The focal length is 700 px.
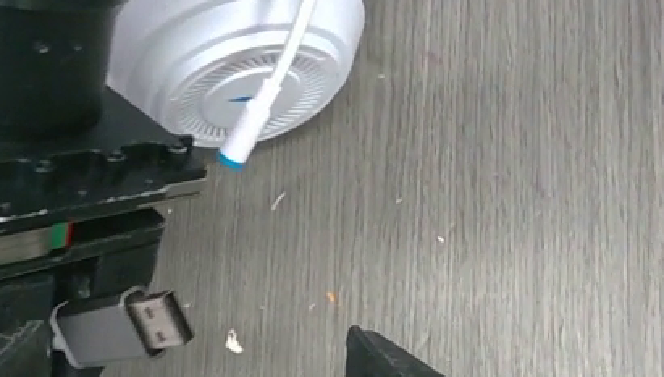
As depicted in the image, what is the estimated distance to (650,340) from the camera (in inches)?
11.09

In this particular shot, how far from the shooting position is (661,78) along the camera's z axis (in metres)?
0.309

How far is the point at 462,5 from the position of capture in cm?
32.8

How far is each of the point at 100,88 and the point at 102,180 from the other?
0.027 metres

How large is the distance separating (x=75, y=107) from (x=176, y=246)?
0.491 ft

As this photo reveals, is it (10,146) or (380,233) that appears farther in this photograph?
(380,233)

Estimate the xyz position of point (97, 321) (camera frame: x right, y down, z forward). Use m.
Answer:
(-0.058, 0.033, 0.165)

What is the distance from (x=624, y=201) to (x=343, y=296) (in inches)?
4.53

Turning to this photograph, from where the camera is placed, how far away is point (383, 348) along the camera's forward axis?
0.424 feet

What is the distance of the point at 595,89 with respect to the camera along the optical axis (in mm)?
311

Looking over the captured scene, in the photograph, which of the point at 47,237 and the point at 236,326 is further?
the point at 236,326

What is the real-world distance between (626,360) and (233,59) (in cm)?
18.5

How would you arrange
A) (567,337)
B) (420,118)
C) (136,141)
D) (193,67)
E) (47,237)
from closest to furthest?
(47,237), (136,141), (193,67), (567,337), (420,118)

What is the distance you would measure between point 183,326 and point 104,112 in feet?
0.219

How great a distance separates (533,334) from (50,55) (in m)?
0.212

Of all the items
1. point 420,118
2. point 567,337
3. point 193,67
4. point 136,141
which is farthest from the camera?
point 420,118

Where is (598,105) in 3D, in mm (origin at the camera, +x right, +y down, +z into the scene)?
(105, -32, 309)

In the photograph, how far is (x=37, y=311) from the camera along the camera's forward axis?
164mm

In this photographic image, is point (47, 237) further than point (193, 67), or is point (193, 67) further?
point (193, 67)

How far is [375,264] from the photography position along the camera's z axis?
0.987ft

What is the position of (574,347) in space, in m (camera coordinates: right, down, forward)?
(0.091, 0.062, 0.284)

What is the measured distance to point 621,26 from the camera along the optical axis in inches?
12.48

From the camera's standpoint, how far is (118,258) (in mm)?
176
